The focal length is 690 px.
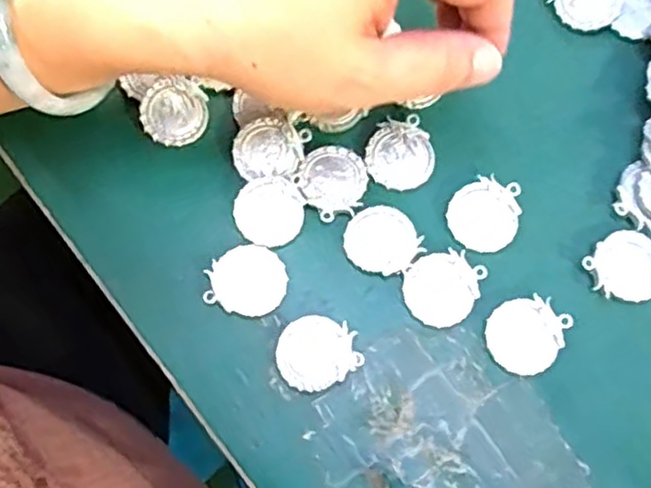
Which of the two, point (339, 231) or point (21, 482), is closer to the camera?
point (21, 482)

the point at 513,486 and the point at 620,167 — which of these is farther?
the point at 620,167

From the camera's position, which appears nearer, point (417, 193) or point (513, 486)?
point (513, 486)

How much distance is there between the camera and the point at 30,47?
8.43 inches

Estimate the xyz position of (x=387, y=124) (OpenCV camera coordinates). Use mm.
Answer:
(26, -49, 283)

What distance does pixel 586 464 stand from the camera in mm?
252

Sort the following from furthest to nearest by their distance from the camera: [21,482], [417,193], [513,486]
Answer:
1. [417,193]
2. [513,486]
3. [21,482]

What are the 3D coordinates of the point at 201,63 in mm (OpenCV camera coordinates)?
(-38, -56, 211)

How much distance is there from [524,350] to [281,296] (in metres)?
0.094

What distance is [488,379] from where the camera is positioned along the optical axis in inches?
10.21

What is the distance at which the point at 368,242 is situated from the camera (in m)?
0.270

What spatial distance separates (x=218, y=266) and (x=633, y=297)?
160mm

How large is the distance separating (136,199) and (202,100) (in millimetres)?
50

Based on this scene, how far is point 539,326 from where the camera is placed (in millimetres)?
260

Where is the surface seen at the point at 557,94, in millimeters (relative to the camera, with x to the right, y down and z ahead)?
(99, -64, 293)

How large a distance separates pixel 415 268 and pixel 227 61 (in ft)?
0.358

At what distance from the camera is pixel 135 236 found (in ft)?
0.897

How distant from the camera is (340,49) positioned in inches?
8.04

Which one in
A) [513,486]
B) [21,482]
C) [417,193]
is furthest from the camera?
[417,193]

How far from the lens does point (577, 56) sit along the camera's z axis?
0.298m

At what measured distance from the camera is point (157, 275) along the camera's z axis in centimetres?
27.0

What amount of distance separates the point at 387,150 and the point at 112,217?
0.376ft

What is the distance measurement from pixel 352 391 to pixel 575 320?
9.0cm
